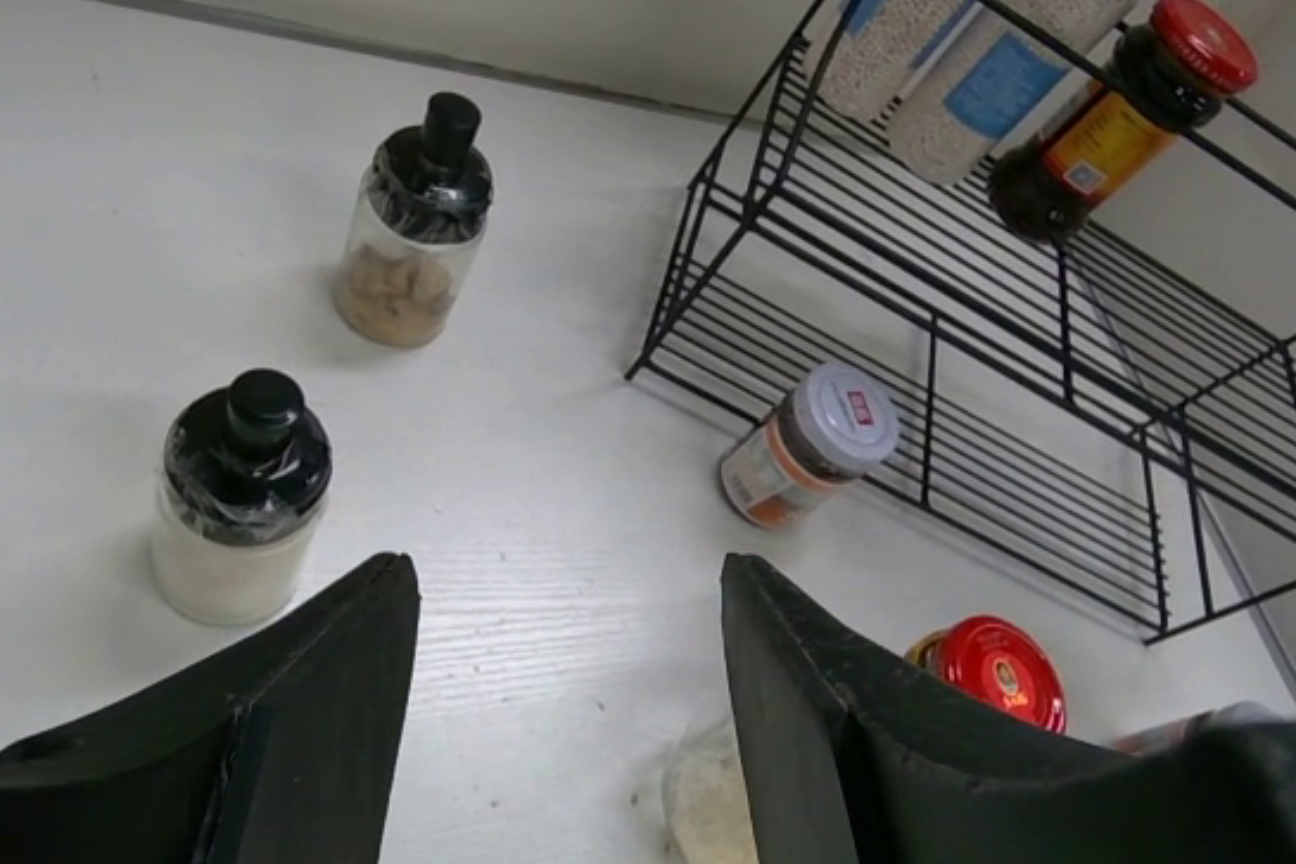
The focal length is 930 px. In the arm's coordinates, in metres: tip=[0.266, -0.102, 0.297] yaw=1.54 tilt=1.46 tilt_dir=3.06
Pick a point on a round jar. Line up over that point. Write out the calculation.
Round jar: pixel (831, 430)
Going straight down, the gripper lands at: (310, 858)
Error right in the picture ≈ 0.218 m
Error up in the picture ≈ 0.209 m
Picture right, in the arm's axes = (cos(yaw), sin(yaw)) = (cos(1.54), sin(1.54)) = (0.031, 1.000)
Picture up, in the arm's axes = (-sin(yaw), cos(yaw)) = (-1.000, 0.031)
Move = error right × picture right + error up × picture up = 0.218 × (0.031, 1.000) + 0.209 × (-1.000, 0.031) = (-0.202, 0.224) m
Goal = tip + move = (0.266, -0.102) + (-0.202, 0.224) = (0.064, 0.122) m
Length of the move = √((-0.202)² + 0.224²) = 0.302 m
Lined up before the move (within 0.02 m)? 0.302 ≥ 0.02, so no
